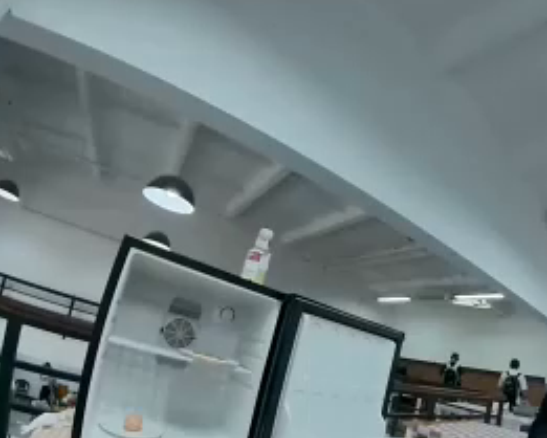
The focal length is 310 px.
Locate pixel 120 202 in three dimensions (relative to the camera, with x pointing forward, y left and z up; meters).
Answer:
(5.676, 2.634, 0.345)

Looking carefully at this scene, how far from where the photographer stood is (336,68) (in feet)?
7.387

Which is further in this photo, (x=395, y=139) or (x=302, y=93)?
(x=395, y=139)

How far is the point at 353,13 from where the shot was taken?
241.3 centimetres

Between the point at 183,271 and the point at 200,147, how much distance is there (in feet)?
14.278

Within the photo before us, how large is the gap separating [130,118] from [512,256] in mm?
5132

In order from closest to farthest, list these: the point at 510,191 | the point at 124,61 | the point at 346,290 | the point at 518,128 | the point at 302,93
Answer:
1. the point at 124,61
2. the point at 302,93
3. the point at 518,128
4. the point at 510,191
5. the point at 346,290

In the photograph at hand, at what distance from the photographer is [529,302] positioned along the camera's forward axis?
2.829m

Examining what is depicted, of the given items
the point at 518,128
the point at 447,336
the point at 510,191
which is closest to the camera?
the point at 518,128

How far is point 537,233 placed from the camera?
3219mm

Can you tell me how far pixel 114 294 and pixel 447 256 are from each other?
2658 millimetres

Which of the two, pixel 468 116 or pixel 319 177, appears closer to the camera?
pixel 319 177

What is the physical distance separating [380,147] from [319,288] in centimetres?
406.7

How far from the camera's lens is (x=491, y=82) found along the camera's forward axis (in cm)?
248.4

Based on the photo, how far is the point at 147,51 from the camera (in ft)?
5.668

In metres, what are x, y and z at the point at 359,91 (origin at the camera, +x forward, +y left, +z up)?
(2.302, -0.586, 0.970)

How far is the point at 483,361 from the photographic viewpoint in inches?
165.84

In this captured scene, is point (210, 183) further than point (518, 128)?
Yes

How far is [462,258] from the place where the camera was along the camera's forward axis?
2.464 metres

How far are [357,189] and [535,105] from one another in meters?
2.136

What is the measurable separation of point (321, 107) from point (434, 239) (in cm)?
135.1

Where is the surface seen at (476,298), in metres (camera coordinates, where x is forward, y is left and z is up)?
(4.516, -3.426, -1.280)

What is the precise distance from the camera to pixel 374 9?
2506mm
